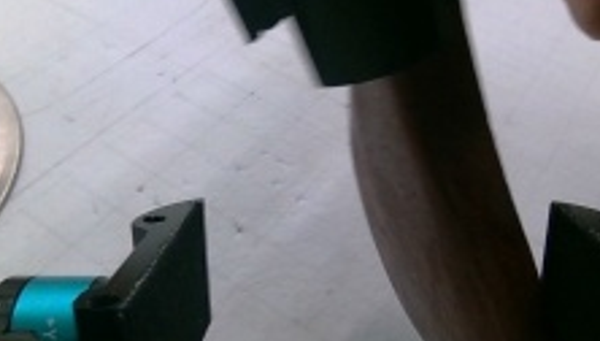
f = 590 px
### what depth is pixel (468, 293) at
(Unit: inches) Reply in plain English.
Judging by eye, pixel (468, 293) is 4.1 inches from the camera.

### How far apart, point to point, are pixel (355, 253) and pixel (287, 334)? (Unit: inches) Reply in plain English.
In the real scene, pixel (355, 253) and pixel (287, 334) are separated by 1.5 inches, point to point.

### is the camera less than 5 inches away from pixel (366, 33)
Yes.

